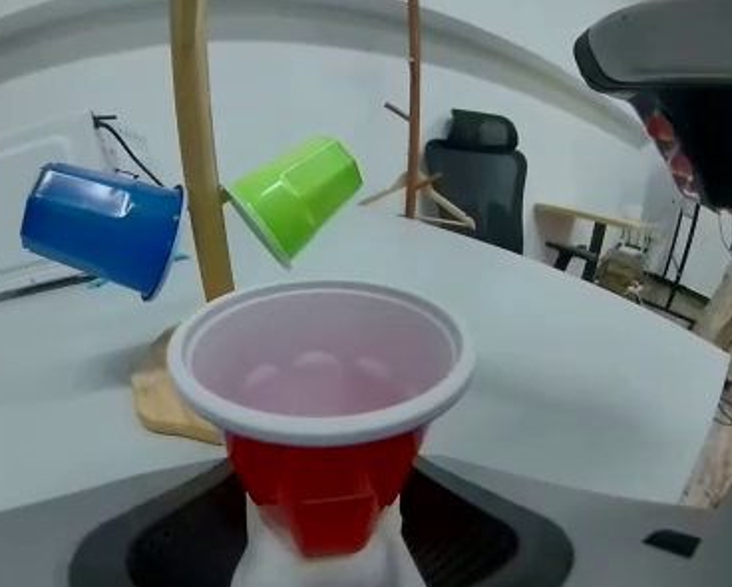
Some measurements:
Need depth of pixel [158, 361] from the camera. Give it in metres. approximately 0.185 m
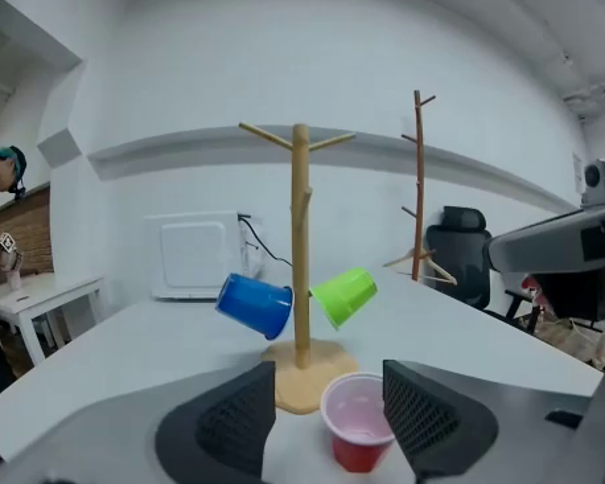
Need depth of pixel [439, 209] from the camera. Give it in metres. approximately 1.165 m
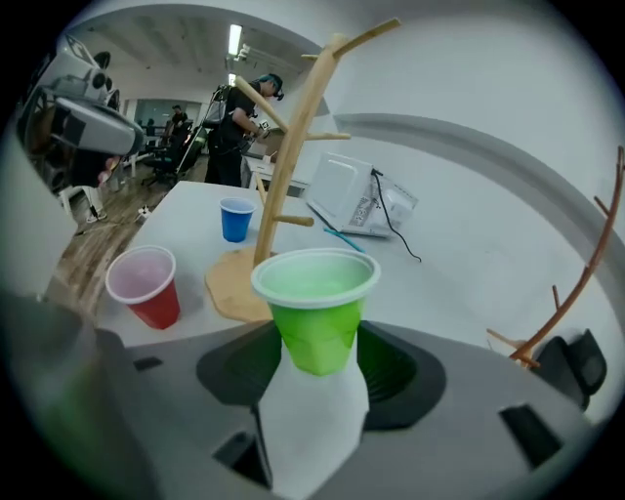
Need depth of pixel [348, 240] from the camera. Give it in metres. approximately 0.504 m
